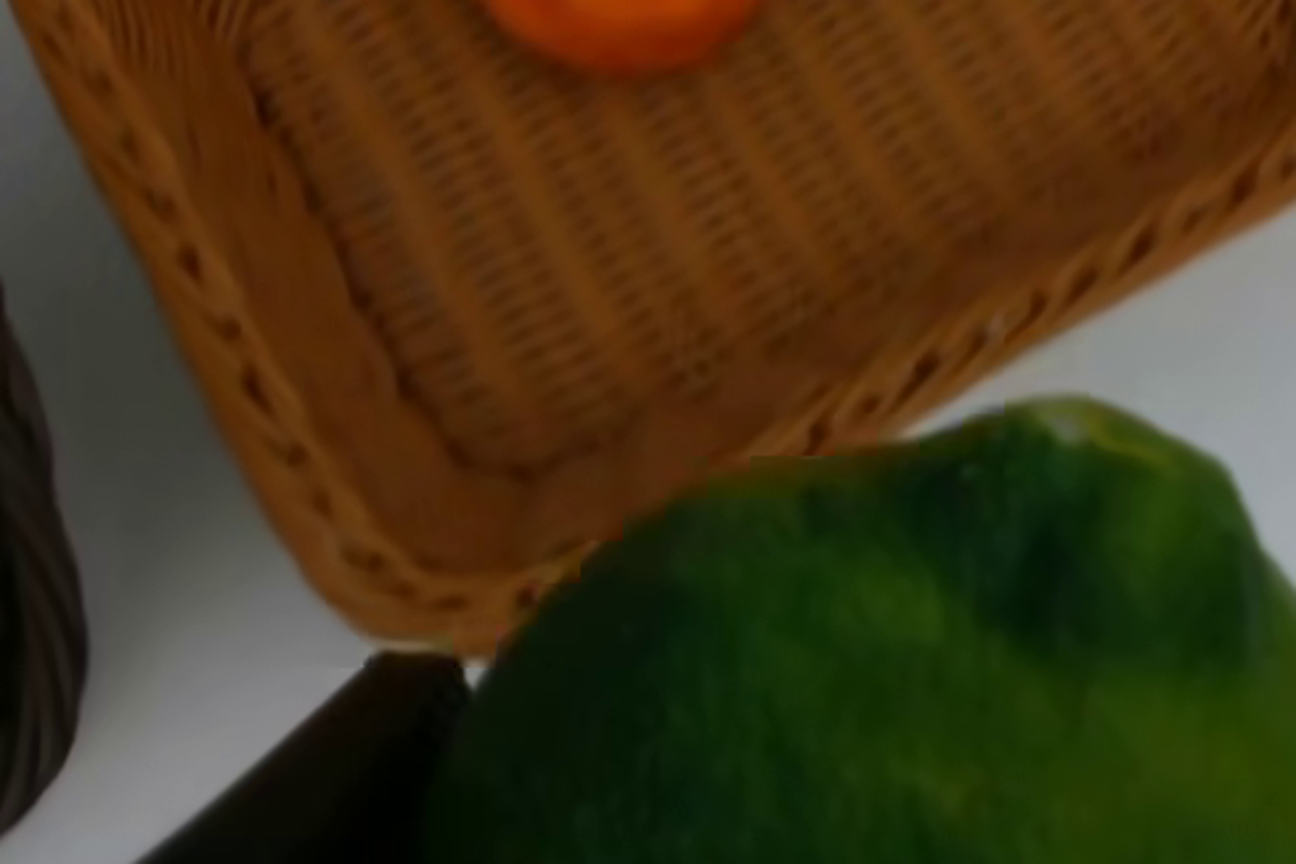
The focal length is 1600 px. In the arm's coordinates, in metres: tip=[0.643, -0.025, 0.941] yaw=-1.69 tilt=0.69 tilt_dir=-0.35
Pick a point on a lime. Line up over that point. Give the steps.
Lime: at (926, 695)
Where the gripper would land: (892, 688)
Offset right in the picture: about -0.008 m, ignoring height (the point only appears right of the landing spot because of the viewpoint)
Offset up in the picture: about -0.001 m
Picture right, in the arm's axes = (cos(yaw), sin(yaw)) = (cos(-1.69), sin(-1.69)) = (-0.119, -0.993)
Picture up, in the arm's axes = (-sin(yaw), cos(yaw)) = (0.993, -0.119)
Move = offset right * picture right + offset up * picture up = -0.008 * (-0.119, -0.993) + (-0.001) * (0.993, -0.119) = (0.000, 0.008) m
Goal = tip + move = (0.643, -0.025) + (0.000, 0.008) = (0.643, -0.017) m
Length of the move = sqrt(0.000^2 + 0.008^2) = 0.008 m
Lined up already (within 0.02 m)? 0.008 < 0.02, so yes
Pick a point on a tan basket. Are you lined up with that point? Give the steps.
Tan basket: at (223, 340)
Where the gripper would land: (892, 688)
Offset right in the picture: about -0.083 m
Offset up in the picture: about 0.066 m
Picture right, in the arm's axes = (cos(yaw), sin(yaw)) = (cos(-1.69), sin(-1.69)) = (-0.119, -0.993)
Picture up, in the arm's axes = (-sin(yaw), cos(yaw)) = (0.993, -0.119)
Move = offset right * picture right + offset up * picture up = -0.083 * (-0.119, -0.993) + 0.066 * (0.993, -0.119) = (0.075, 0.075) m
Goal = tip + move = (0.643, -0.025) + (0.075, 0.075) = (0.718, 0.050) m
Length of the move = sqrt(0.075^2 + 0.075^2) = 0.106 m
Lined up (within 0.02 m)? 0.106 >= 0.02, so no
